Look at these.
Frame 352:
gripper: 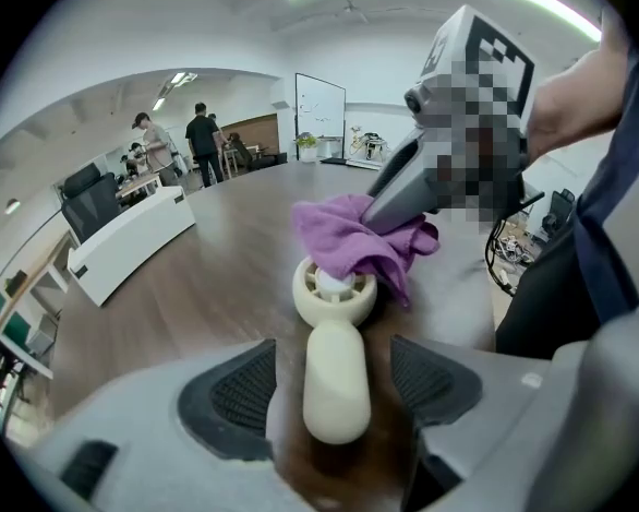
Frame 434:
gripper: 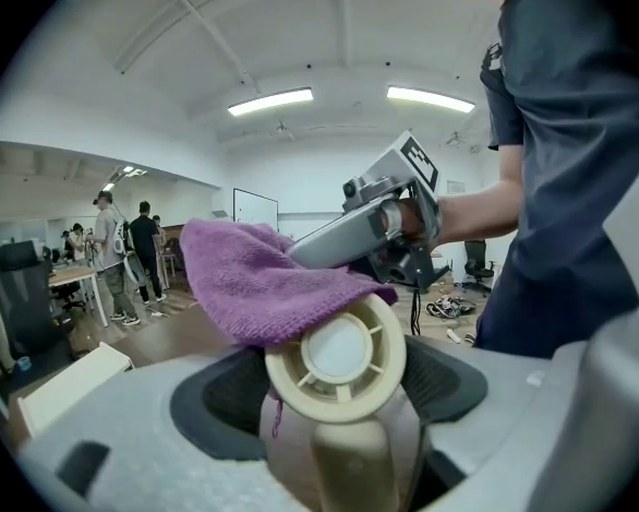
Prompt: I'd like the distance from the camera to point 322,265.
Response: 0.1 m

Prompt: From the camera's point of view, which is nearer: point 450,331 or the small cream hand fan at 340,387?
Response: the small cream hand fan at 340,387

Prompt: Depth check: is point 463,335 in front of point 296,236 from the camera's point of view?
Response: yes

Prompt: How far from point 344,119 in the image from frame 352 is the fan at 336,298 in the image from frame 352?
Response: 3.5 m

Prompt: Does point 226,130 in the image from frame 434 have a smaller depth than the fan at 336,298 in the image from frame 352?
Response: no

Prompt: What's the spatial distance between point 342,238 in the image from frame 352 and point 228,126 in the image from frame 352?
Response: 6.0 m

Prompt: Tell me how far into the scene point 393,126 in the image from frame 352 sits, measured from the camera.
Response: 2.3 m

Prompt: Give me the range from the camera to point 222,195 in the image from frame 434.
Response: 3.4 m

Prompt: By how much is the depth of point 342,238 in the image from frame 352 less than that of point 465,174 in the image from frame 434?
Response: 2.5 m

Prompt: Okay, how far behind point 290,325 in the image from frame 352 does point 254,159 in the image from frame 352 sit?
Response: 3.0 m

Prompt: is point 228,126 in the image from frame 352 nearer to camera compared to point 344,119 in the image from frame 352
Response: no

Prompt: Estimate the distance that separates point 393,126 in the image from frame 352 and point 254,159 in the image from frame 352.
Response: 2.8 m

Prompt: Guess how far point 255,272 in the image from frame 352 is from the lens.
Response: 0.2 m

